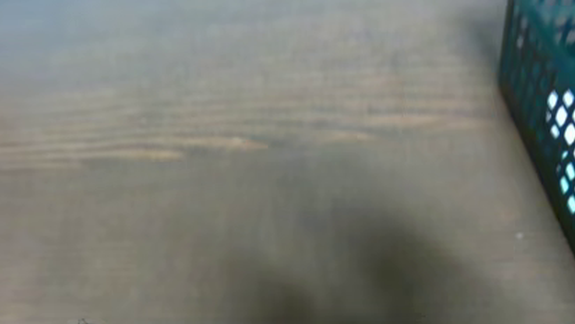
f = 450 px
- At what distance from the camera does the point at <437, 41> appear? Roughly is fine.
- 357 mm.
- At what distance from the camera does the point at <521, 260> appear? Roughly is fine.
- 243 mm.
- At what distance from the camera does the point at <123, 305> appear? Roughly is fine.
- 268 mm.
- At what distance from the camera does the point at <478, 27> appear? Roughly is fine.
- 359 mm.
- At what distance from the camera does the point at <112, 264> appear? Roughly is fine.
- 286 mm.
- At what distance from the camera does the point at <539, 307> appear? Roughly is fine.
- 226 mm.
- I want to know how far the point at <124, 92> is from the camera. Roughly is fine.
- 380 mm.
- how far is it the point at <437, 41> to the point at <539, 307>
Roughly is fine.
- 217 mm.
